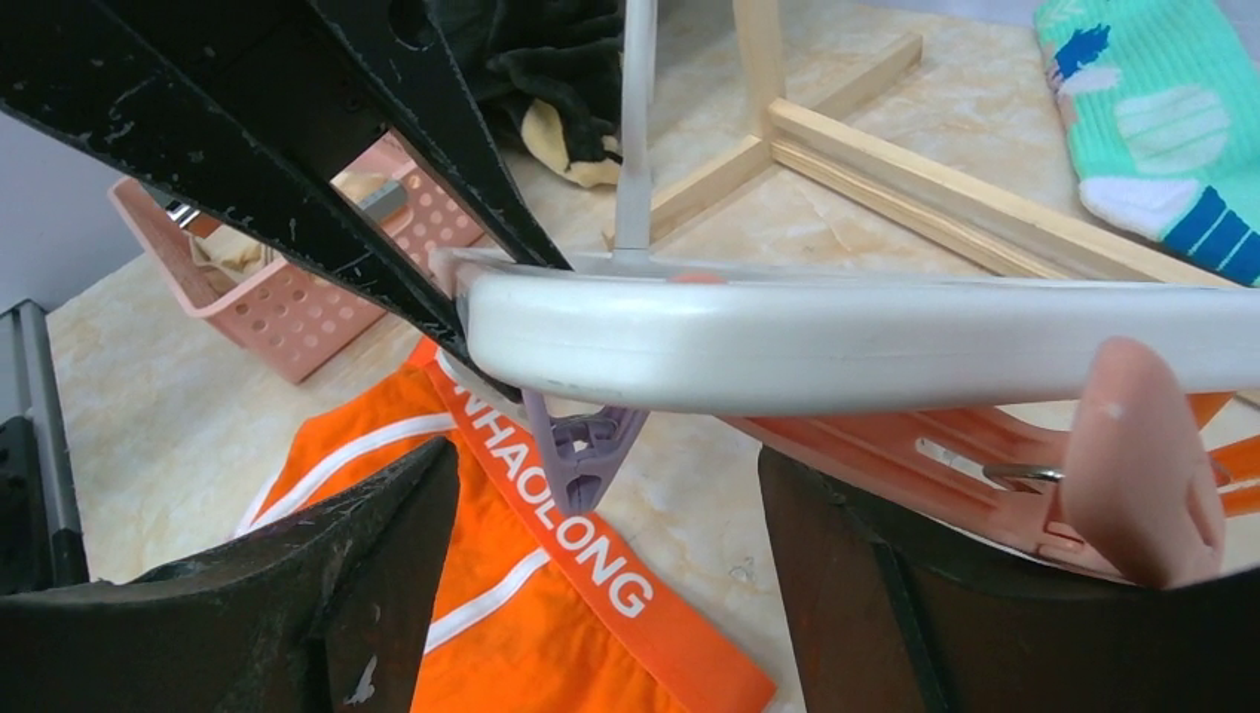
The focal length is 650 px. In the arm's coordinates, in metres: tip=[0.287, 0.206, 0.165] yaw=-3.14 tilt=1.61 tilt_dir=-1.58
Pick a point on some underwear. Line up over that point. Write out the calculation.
Underwear: at (566, 635)
Going straight down, the gripper lands at: (711, 654)
Gap right in the image ≈ -0.060 m
Gap up in the image ≈ 0.012 m
Image right, in the arm's axes = (cos(yaw), sin(yaw)) = (cos(-3.14), sin(-3.14)) = (-1.000, -0.002)
Image up, in the arm's axes = (-sin(yaw), cos(yaw)) = (0.002, -1.000)
Move = gap right · image right + gap up · image up = -0.060 · (-1.000, -0.002) + 0.012 · (0.002, -1.000) = (0.060, -0.012) m
Goal = tip + move = (0.287, 0.206) + (0.060, -0.012) = (0.347, 0.194) m
Distance to move = √(0.060² + (-0.012)²) = 0.061 m
Lined up to begin with (within 0.02 m)? 0.061 ≥ 0.02, so no
